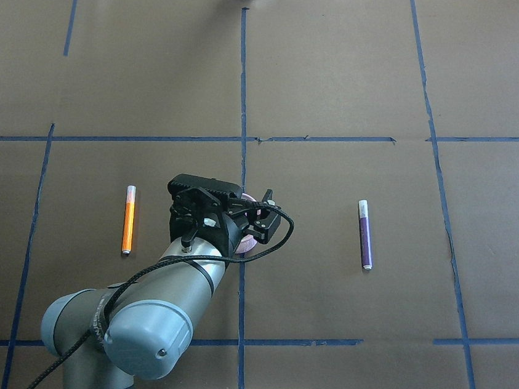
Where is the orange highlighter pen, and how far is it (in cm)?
(127, 244), 80.9 cm
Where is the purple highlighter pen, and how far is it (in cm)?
(363, 208), 84.1 cm
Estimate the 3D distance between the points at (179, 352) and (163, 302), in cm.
5.0
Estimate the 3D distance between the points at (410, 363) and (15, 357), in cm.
68.3
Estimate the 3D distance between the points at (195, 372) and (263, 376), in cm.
11.6
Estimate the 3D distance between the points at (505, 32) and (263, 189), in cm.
68.2
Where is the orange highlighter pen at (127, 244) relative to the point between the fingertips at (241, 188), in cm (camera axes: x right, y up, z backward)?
-21.8, -10.3, -13.4
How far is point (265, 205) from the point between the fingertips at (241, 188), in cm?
7.1
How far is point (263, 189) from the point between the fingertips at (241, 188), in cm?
18.8
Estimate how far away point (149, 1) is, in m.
1.023
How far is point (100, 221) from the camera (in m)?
0.829
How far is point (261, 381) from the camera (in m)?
0.735
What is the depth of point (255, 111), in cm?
92.3
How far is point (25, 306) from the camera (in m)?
0.773
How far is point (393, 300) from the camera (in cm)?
78.7
